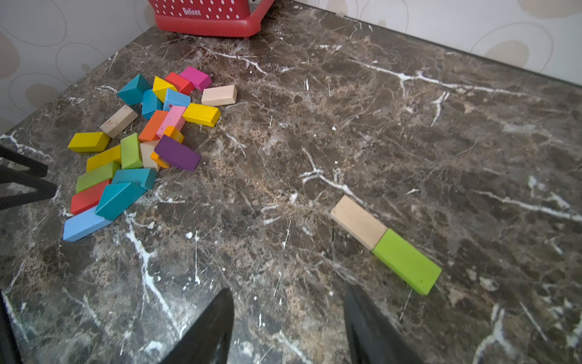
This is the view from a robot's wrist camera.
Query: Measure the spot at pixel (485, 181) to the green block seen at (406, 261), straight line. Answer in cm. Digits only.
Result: 14.8
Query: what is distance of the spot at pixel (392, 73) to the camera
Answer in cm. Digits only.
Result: 34.7
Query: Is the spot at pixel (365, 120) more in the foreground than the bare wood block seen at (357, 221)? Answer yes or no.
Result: No
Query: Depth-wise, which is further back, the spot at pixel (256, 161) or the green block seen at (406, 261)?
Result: spot at pixel (256, 161)
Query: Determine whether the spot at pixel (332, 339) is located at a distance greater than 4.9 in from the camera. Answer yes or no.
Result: Yes
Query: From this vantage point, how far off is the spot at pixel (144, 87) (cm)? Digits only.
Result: 40.0
